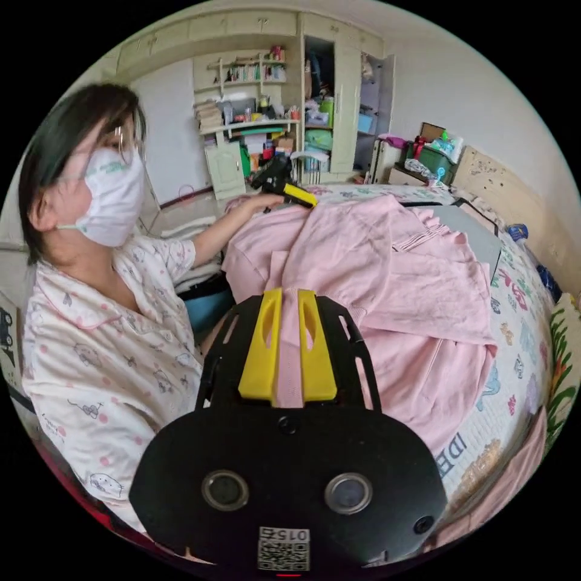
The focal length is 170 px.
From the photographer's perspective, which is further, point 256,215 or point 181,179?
point 181,179

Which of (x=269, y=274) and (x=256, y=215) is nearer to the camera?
(x=269, y=274)

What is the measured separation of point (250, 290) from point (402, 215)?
77.2 cm

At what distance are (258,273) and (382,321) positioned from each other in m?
0.31

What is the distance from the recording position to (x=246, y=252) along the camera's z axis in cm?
47.4

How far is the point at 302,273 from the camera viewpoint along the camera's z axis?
39.3 centimetres

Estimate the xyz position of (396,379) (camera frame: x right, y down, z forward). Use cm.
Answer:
(19.0, 15.1, 24.2)

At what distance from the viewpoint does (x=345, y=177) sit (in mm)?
3008

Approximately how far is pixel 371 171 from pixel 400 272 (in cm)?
331.7

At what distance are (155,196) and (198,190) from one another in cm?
100.5

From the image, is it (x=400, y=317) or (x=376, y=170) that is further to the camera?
(x=376, y=170)

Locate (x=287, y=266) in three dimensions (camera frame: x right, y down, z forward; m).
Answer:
(-0.001, -0.066, 0.404)

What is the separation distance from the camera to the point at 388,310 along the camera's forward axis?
1.104 feet

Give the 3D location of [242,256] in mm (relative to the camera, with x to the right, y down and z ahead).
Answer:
(-132, -109, 474)

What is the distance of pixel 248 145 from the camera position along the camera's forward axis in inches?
90.22

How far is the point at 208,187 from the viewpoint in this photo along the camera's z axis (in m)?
2.96

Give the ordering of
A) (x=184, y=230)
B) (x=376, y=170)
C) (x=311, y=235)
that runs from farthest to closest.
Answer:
(x=376, y=170) → (x=184, y=230) → (x=311, y=235)

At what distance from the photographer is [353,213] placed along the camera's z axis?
2.012ft

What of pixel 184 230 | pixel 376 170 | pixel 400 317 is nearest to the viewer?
pixel 400 317

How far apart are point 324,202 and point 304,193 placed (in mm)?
190

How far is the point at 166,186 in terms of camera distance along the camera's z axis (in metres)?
2.61

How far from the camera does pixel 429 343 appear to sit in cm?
26.8

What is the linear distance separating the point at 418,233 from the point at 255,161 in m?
3.22
